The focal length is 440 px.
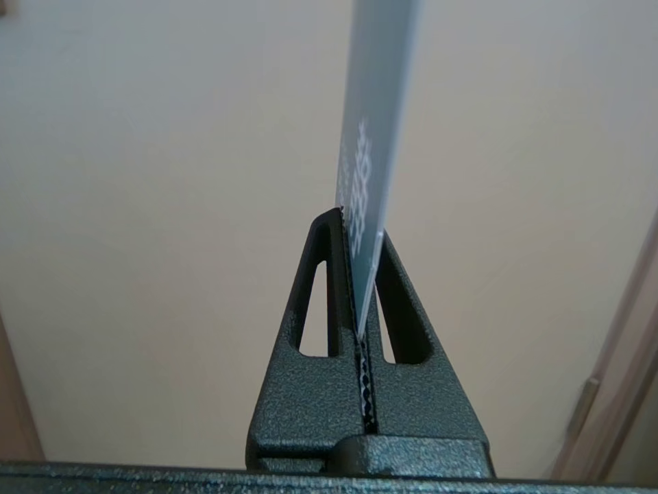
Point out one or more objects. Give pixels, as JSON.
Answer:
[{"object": "sign", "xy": [375, 123]}]

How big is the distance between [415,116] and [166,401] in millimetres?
559

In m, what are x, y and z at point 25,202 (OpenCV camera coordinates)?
(-0.386, -0.056, 0.535)

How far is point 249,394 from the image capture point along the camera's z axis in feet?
2.25

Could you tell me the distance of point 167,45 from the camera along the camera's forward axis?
1.551ft

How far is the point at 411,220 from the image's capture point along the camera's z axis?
58.0 cm

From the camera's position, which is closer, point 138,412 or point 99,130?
point 99,130

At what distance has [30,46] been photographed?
463 mm

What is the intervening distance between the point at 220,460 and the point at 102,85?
24.04 inches

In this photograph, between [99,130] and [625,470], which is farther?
[625,470]

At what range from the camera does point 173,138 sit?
0.52m

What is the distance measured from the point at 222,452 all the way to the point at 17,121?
0.58m

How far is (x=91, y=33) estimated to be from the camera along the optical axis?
46.2 centimetres

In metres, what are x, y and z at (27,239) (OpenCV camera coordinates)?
(-0.398, -0.010, 0.555)

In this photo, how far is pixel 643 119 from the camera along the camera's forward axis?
1.780ft

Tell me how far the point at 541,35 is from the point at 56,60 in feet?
1.76

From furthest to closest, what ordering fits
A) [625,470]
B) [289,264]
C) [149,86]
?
[625,470] > [289,264] > [149,86]

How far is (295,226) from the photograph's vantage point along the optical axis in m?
0.57
